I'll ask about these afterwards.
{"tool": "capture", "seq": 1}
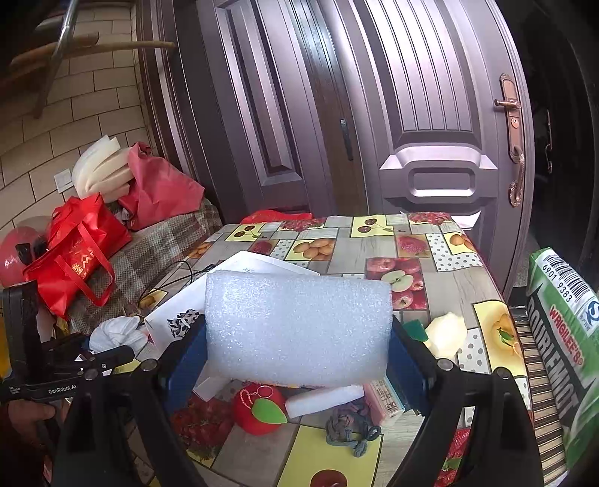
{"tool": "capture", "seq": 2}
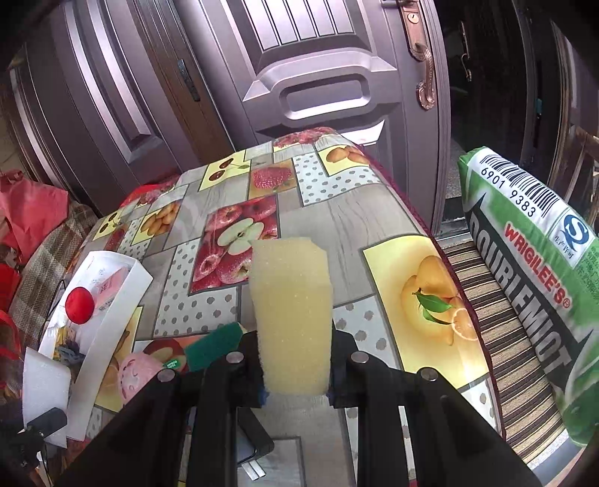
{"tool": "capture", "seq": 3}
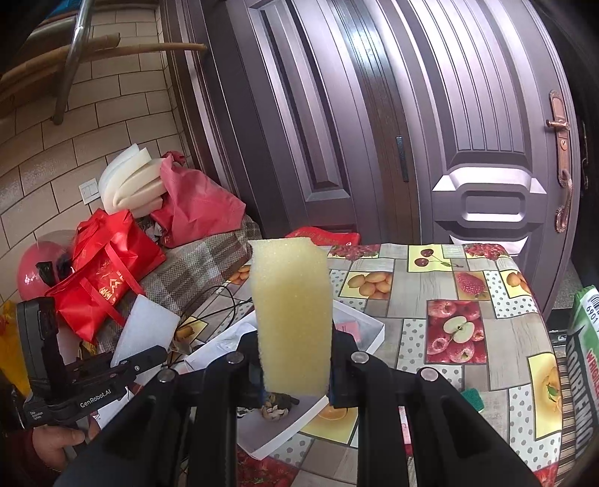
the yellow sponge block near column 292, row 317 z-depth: 7.3 cm
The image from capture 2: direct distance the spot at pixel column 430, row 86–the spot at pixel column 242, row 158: 67.5 cm
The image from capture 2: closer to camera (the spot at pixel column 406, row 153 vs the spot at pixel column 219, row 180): The spot at pixel column 219, row 180
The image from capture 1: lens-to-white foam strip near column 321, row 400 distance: 21.5 cm
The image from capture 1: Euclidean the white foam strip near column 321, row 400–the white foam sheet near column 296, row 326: 18.1 cm
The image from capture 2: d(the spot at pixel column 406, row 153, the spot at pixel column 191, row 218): 78.8 cm
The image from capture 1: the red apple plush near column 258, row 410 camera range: 21.1 cm
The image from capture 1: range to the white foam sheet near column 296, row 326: 9.2 cm
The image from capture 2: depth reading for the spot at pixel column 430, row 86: 53.3 cm
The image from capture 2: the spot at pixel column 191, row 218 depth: 37.9 cm
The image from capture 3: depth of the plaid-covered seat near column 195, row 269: 71.1 cm
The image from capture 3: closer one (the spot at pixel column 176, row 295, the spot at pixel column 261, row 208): The spot at pixel column 176, row 295
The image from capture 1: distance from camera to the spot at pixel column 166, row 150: 87.4 cm
